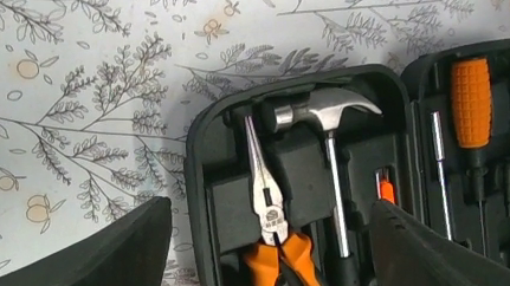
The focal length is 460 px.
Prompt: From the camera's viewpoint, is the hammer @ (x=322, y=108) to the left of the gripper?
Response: No.

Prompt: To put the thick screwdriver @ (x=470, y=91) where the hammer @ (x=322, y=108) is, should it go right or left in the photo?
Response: Left.

